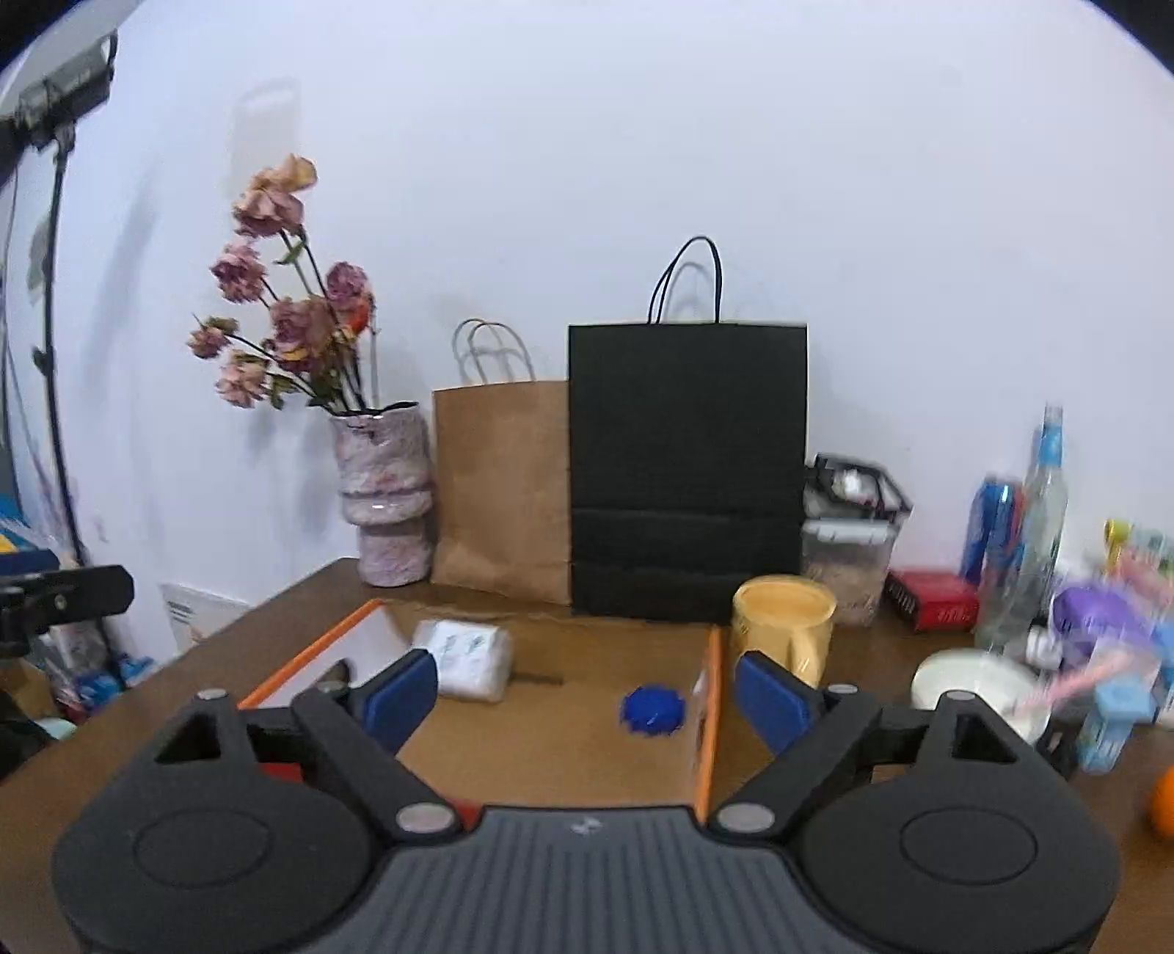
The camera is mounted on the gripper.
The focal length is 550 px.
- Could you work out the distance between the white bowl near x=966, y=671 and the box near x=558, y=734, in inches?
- 13.7 in.
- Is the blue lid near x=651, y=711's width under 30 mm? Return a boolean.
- False
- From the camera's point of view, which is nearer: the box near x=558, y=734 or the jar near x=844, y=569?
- The box.
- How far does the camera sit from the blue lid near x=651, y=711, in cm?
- 43.1 cm.
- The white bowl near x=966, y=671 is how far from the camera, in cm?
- 36.2 cm.
